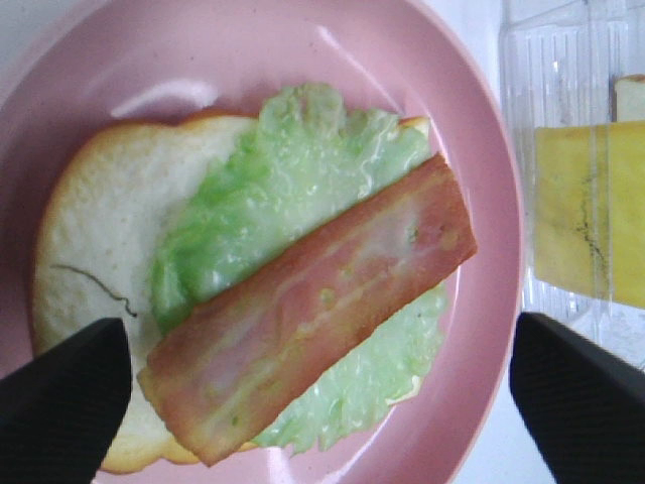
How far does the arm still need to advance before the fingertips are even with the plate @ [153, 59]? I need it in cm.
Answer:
4.4
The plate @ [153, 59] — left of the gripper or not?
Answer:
Yes.
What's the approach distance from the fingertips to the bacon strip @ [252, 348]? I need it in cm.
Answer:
2.1
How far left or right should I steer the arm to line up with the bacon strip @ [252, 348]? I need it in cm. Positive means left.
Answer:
1.9
